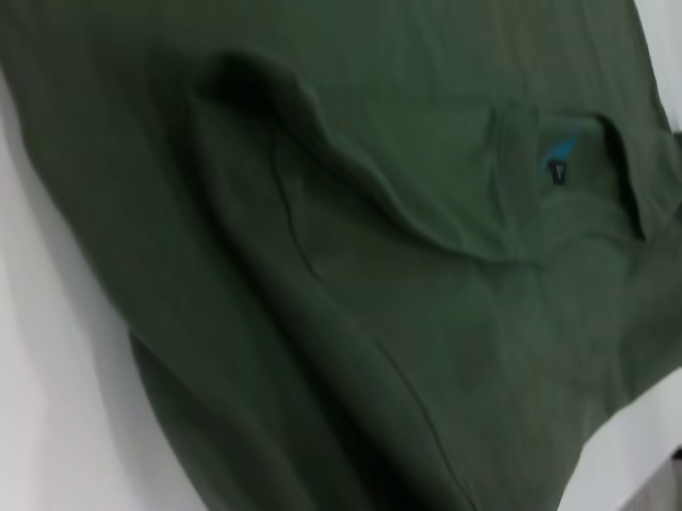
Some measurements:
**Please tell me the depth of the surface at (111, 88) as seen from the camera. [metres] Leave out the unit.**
0.193

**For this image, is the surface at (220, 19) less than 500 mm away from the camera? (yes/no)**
yes

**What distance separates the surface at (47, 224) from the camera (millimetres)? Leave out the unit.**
179

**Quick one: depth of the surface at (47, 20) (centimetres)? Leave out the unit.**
18.3

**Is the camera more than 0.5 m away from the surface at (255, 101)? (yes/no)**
no

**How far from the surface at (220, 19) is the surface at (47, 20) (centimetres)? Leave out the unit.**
6.1

